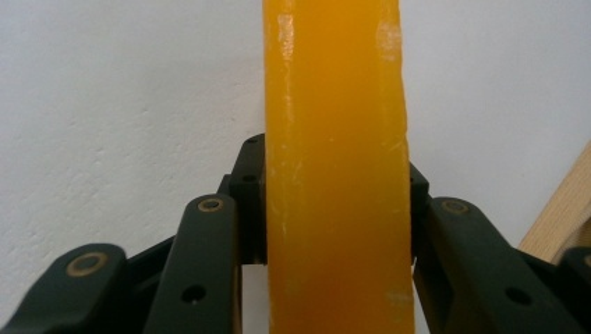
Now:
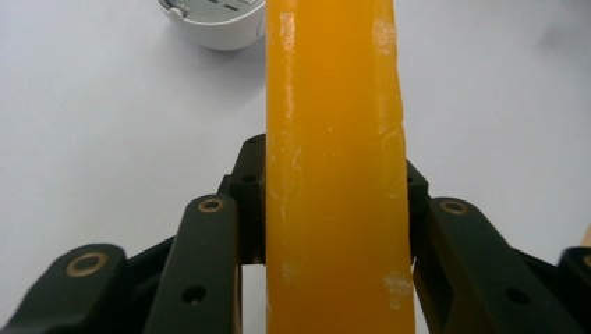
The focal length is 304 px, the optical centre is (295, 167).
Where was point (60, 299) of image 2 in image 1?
on the gripper
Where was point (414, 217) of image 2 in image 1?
on the gripper
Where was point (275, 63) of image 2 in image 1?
moved
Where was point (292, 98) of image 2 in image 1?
moved
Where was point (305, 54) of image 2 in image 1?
moved
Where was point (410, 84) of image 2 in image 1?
out of view
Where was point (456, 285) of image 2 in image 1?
on the gripper
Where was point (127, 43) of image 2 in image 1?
out of view
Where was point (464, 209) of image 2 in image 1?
on the gripper
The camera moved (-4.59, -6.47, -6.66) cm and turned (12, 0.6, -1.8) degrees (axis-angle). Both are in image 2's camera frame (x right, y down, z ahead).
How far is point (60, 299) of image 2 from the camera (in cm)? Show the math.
Same point in image 1: it moves with the camera, so can't triangulate
Depth by eye ≈ 5.1 cm
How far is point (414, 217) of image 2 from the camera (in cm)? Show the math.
Same point in image 1: it moves with the camera, so can't triangulate
Depth by eye ≈ 8.2 cm
